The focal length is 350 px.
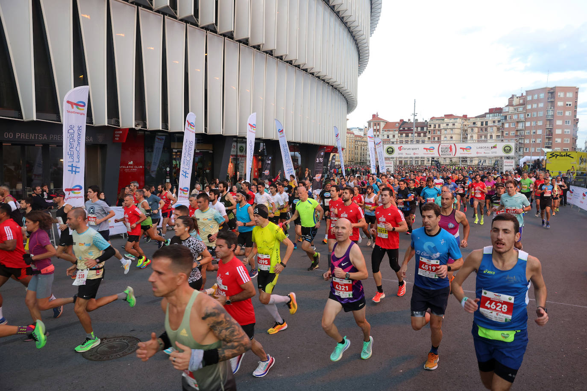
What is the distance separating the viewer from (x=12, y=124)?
15.4 metres

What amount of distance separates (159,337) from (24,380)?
111 inches

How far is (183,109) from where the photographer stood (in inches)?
846

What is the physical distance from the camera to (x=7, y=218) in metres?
5.27

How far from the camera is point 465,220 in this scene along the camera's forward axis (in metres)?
6.49

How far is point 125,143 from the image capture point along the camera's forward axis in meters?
21.0

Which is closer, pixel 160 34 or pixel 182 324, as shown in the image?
pixel 182 324

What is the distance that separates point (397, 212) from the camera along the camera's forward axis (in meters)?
6.78

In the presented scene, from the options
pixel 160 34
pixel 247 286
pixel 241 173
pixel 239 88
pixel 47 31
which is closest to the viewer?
pixel 247 286

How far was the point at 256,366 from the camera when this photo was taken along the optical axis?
441 cm

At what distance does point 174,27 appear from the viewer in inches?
795

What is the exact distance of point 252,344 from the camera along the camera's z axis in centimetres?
400

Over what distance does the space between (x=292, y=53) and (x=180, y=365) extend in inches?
1176

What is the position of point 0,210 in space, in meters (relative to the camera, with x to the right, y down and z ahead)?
(-4.34, 0.22, 5.22)

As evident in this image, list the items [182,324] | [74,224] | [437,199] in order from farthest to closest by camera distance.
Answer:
[437,199] > [74,224] > [182,324]

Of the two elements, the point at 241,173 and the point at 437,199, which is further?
the point at 241,173

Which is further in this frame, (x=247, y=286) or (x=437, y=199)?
(x=437, y=199)

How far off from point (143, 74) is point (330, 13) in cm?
2234

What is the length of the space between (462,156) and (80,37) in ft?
136

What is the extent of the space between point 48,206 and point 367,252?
998cm

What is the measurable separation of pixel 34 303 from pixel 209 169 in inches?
862

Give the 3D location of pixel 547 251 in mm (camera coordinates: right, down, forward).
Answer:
(7434, 1642, 10297)

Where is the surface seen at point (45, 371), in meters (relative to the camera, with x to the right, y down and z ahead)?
(-3.01, 2.14, 4.28)
